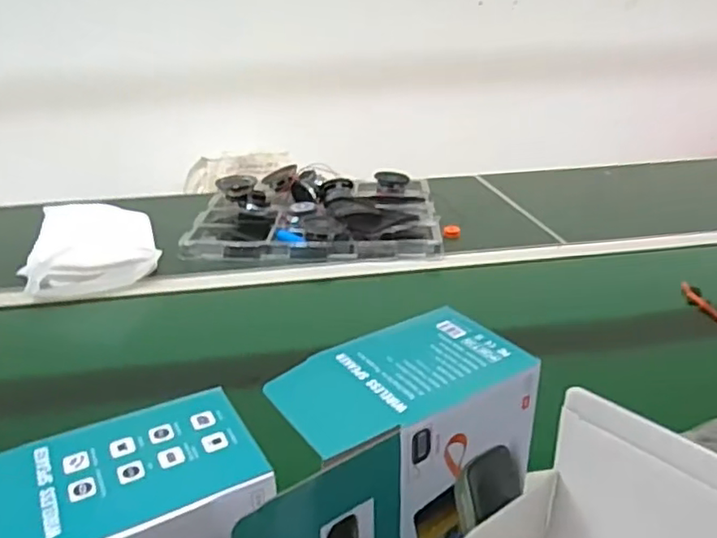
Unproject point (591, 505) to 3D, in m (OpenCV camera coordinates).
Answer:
(0.114, 0.116, 0.317)

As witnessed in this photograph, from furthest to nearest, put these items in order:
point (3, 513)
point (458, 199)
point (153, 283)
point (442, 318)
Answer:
point (458, 199) → point (153, 283) → point (442, 318) → point (3, 513)

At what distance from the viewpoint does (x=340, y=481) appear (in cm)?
30.8

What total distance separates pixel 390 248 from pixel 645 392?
385 mm

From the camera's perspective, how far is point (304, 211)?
106.6cm

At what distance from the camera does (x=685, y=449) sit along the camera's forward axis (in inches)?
10.72

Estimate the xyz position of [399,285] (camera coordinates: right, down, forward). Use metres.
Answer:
(0.060, 0.025, 0.949)

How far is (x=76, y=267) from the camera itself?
0.847 meters

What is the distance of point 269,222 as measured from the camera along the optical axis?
1.047 meters

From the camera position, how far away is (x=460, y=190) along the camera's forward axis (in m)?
1.374

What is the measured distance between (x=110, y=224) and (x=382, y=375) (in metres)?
0.808

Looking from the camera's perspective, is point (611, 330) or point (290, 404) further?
point (611, 330)

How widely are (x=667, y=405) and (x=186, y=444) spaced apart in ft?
2.197

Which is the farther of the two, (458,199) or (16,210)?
(458,199)

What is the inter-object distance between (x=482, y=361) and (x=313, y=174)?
2.872ft

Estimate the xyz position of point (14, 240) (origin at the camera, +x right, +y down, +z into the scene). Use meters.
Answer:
(-0.581, -0.049, 1.053)

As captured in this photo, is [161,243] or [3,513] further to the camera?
[161,243]

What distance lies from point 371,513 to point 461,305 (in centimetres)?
63.8

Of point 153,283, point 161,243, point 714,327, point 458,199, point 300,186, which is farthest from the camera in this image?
point 458,199

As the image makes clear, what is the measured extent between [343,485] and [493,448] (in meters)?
0.110

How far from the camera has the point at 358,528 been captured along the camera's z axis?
33.0 cm

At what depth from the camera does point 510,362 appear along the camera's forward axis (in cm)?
37.3

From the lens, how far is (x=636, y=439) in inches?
11.26
